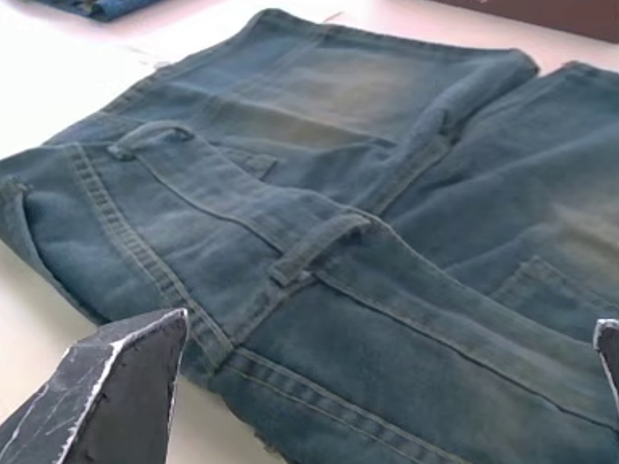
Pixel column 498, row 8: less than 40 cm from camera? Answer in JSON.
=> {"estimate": false}
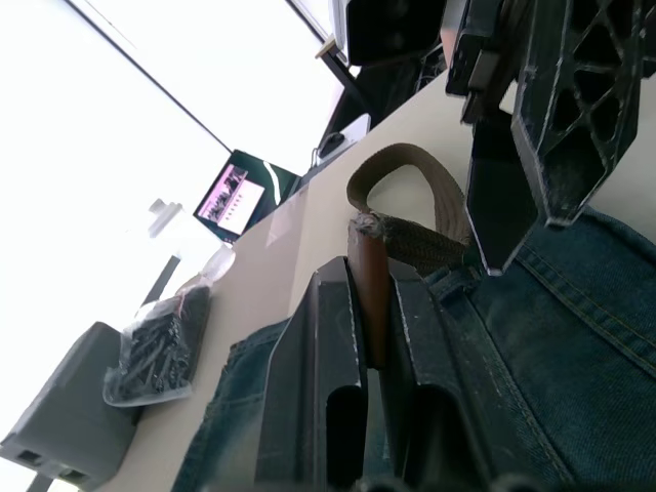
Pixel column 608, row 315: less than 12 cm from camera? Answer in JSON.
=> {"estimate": false}
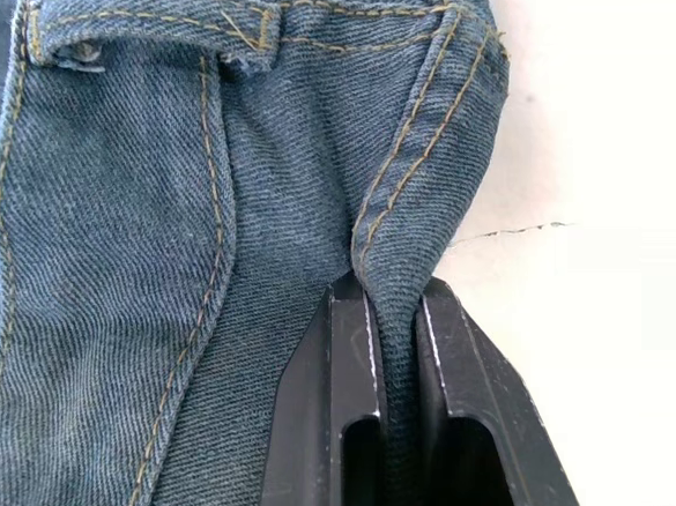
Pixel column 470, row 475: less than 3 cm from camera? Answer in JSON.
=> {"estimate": false}
